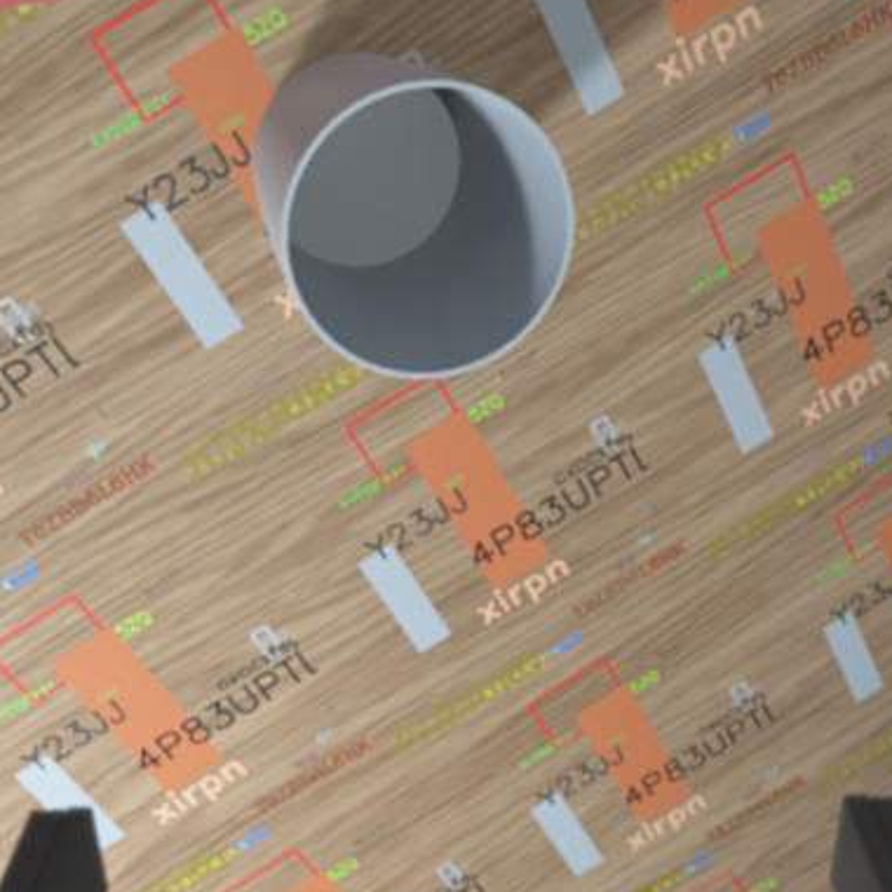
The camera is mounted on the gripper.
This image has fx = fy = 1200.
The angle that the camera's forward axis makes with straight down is 27°.
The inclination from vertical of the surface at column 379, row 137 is 90°.
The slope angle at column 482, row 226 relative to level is 88°.
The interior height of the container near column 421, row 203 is 11.7 cm.
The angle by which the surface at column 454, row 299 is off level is 88°.
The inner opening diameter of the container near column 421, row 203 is 8.5 cm.
